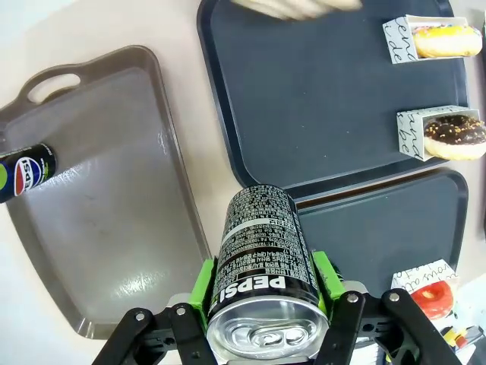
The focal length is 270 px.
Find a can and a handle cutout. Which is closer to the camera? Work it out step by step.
Can: at (266, 315), depth ≈ 9.4 cm
Handle cutout: at (51, 87), depth ≈ 25.8 cm
Comparison: 9.4 < 25.8
Closer: can
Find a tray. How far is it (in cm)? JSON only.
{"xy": [311, 93], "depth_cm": 28.3}
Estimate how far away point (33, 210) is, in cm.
31.3
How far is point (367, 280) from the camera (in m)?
0.385
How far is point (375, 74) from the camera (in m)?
0.276
